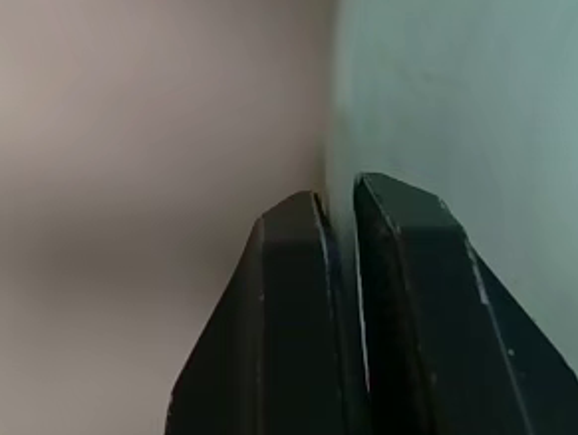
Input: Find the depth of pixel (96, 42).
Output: That's 0.122 meters.
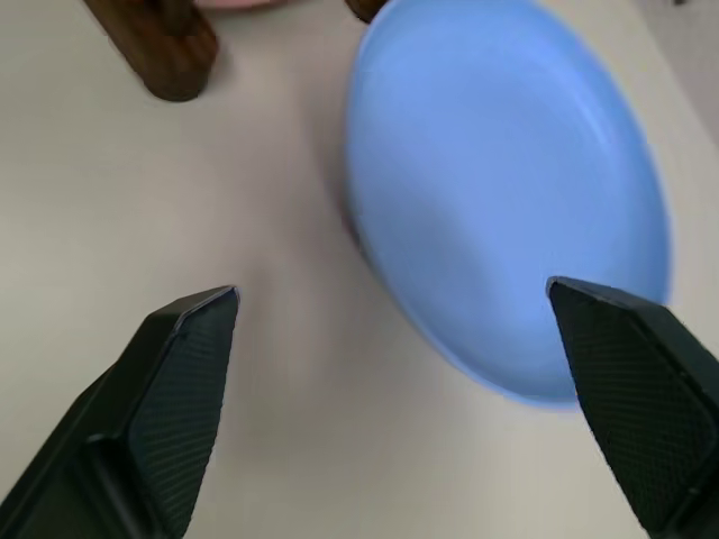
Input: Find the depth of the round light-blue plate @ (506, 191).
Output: That's 0.202 meters.
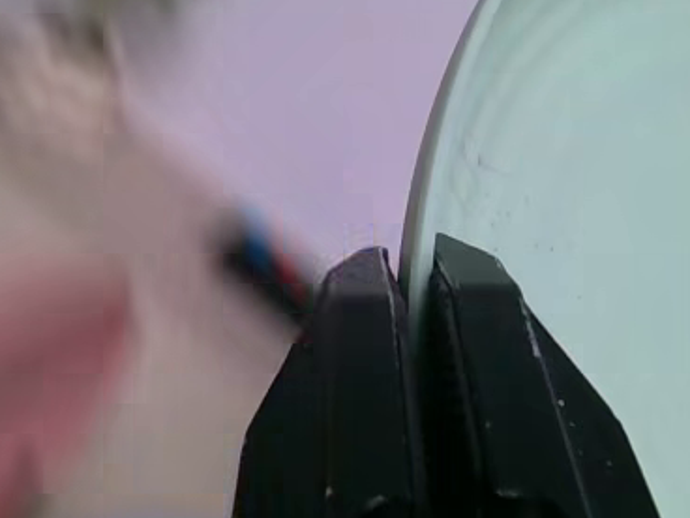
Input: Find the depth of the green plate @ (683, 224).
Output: That's 0.135 meters.
